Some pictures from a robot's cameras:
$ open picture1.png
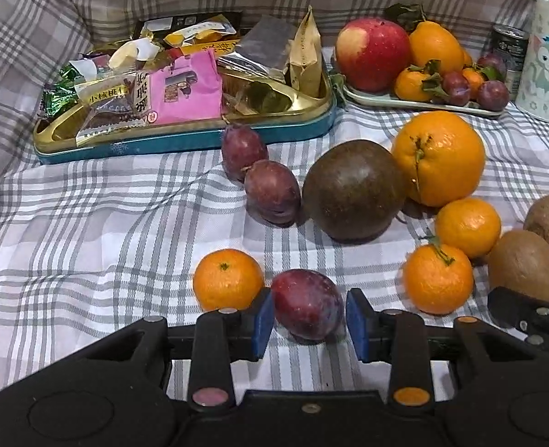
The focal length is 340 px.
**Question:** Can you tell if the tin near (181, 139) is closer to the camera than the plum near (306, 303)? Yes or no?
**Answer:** No

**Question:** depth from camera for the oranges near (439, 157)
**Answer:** 19.1 cm

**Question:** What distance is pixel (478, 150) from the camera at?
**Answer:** 19.5 cm

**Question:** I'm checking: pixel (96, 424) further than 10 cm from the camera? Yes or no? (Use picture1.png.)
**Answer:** No

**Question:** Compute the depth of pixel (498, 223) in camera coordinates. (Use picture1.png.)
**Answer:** 18.4 cm

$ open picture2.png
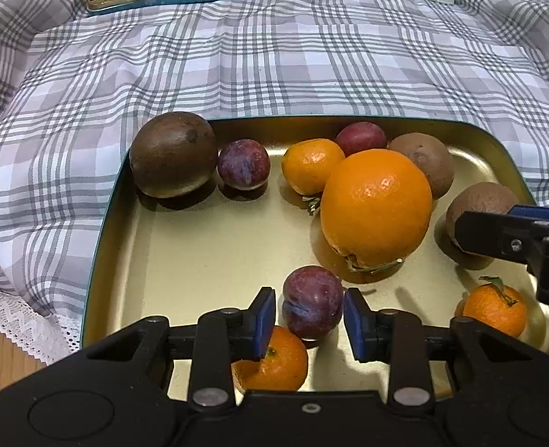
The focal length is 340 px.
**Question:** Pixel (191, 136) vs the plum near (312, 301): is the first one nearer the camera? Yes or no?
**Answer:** No

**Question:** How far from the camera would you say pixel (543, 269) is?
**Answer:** 7.6 cm

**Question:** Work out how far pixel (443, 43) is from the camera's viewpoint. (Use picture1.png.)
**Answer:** 29.1 cm

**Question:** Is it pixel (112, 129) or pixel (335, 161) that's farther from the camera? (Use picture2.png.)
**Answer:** Pixel (112, 129)

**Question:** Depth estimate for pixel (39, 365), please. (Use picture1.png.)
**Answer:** 17.1 cm

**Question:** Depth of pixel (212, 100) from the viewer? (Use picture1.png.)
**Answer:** 27.2 cm

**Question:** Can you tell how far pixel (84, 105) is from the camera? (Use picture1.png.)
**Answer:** 26.6 cm

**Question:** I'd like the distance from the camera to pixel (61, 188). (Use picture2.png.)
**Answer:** 25.1 cm

